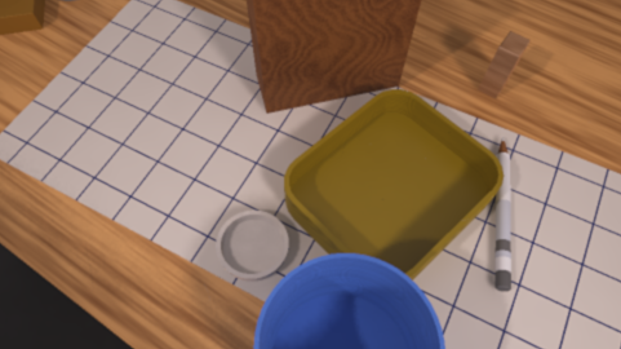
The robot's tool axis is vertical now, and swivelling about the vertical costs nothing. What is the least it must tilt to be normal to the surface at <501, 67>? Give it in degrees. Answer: about 89 degrees
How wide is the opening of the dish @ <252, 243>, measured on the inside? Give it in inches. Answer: about 1.8 in
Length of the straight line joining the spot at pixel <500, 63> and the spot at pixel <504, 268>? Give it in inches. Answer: about 6.4 in
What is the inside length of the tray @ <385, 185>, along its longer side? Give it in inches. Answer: about 5.0 in
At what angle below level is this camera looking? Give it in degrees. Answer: about 61 degrees
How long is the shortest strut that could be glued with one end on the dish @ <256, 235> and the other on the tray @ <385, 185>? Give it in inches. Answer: about 0.4 in
